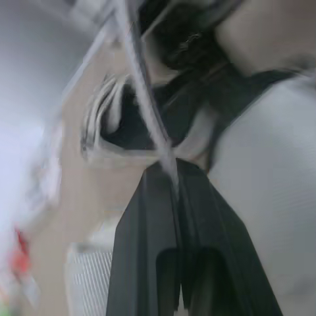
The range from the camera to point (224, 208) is 66 mm.
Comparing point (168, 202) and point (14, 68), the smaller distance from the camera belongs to point (168, 202).
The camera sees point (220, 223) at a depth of 64 mm.
